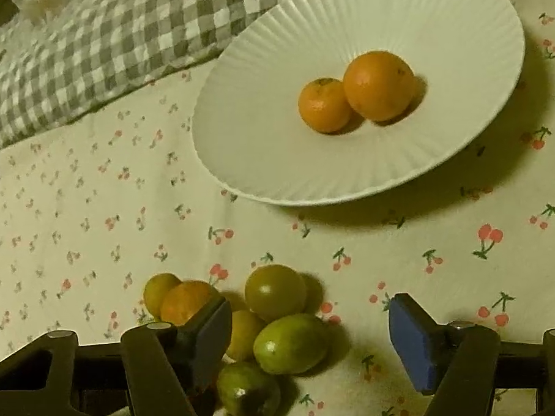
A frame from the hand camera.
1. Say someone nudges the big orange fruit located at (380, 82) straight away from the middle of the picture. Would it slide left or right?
right
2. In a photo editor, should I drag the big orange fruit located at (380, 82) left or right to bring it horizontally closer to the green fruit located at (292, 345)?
left
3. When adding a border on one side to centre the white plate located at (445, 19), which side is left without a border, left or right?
left
